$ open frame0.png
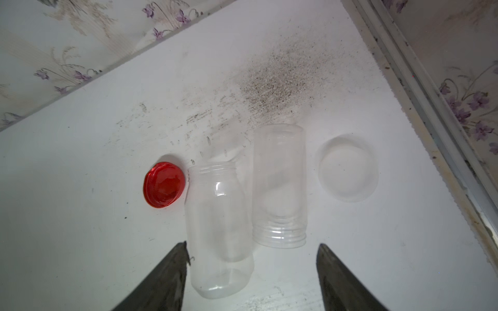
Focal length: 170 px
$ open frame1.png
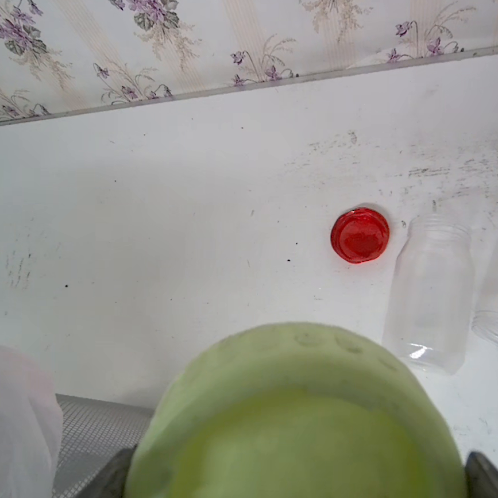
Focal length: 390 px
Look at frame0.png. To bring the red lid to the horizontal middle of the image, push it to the right.
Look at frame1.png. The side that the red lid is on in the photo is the right.
